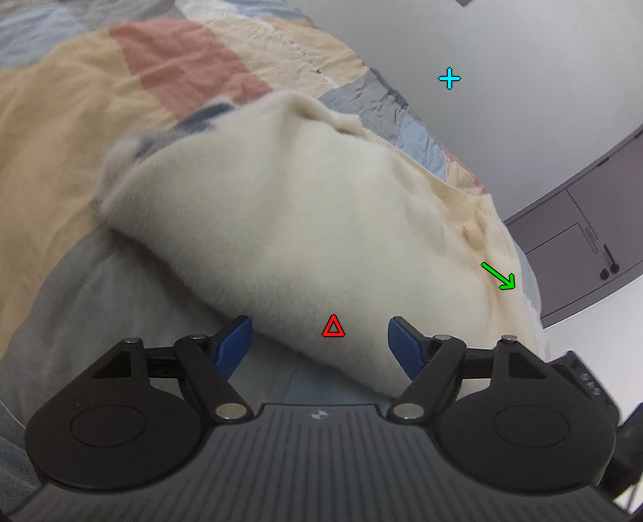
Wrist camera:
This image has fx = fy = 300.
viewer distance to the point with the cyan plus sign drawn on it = 130.0 cm
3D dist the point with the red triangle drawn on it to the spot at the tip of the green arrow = 30.0 cm
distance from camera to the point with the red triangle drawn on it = 18.1 cm
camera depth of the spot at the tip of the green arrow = 35.2 cm
